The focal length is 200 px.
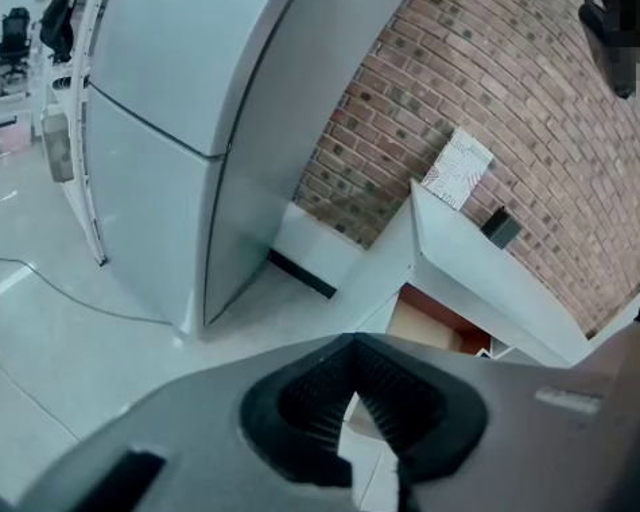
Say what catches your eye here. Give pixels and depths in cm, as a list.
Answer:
- drawer (429,317): 46.1 cm
- brick wall (492,69): 37.5 cm

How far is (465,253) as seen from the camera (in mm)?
328

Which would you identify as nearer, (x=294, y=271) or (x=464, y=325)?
(x=464, y=325)

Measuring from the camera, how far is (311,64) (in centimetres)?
30.5

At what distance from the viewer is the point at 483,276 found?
29.2cm

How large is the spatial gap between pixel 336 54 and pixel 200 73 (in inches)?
13.60

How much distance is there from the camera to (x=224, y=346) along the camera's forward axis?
0.715 metres

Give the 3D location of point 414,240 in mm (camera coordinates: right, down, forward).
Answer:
(179, -28, 359)

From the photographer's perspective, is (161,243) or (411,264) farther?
(161,243)

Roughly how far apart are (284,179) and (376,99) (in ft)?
1.473

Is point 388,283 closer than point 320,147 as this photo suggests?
Yes

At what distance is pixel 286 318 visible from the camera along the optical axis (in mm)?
905

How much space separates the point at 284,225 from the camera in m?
0.974

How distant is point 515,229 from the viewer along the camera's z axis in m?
0.525

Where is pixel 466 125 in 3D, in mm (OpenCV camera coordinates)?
(517, -463, 523)

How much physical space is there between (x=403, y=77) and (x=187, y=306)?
100.0 cm

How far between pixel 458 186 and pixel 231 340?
3.318ft

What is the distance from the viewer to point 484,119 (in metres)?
0.483
